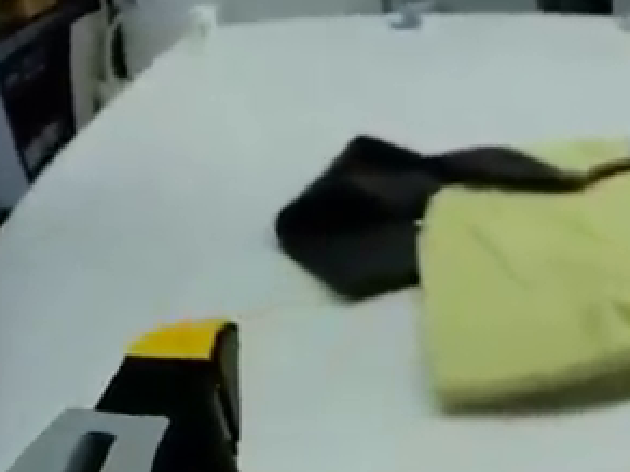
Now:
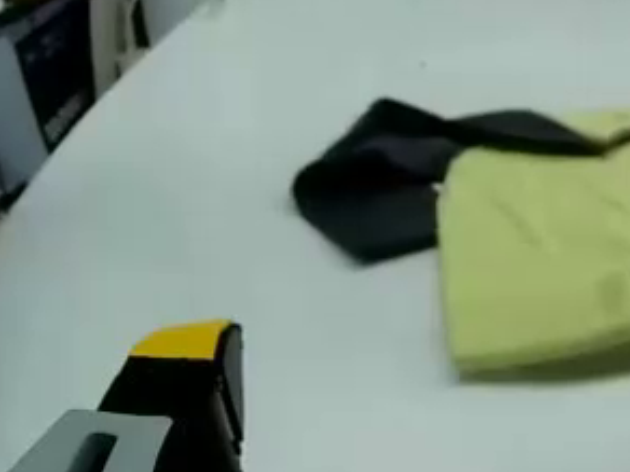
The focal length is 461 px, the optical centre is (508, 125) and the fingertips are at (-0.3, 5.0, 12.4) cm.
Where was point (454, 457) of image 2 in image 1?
out of view
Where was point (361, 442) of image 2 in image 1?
out of view
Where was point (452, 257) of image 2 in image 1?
[434, 290]
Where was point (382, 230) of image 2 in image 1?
[365, 266]
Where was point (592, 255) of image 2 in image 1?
[573, 286]
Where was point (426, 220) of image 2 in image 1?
[407, 256]
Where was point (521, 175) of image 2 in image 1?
[500, 210]
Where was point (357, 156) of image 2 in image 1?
[338, 192]
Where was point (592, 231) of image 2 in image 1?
[572, 263]
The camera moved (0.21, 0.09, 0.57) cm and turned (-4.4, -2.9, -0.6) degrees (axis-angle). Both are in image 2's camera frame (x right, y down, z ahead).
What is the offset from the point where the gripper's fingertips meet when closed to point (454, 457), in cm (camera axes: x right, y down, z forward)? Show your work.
Match in image 1: out of view, so can't triangulate
Estimated depth ≈ 18.2 cm
Right of the camera ≈ -2.7 cm
Down from the camera ≈ 16.4 cm
From the fingertips = (right, down, depth) - fingertips = (-2.7, 16.4, 18.2) - (-0.3, 5.0, 12.4) = (-2.4, 11.4, 5.8) cm
If I closed now, would that point be between the fingertips? no
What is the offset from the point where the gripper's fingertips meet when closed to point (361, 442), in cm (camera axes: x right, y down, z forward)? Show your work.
Match in image 1: out of view, so can't triangulate
Estimated depth ≈ 18.2 cm
Right of the camera ≈ -7.4 cm
Down from the camera ≈ 16.0 cm
From the fingertips = (right, down, depth) - fingertips = (-7.4, 16.0, 18.2) - (-0.3, 5.0, 12.4) = (-7.1, 11.0, 5.8) cm
If I closed now, would that point be between the fingertips? no
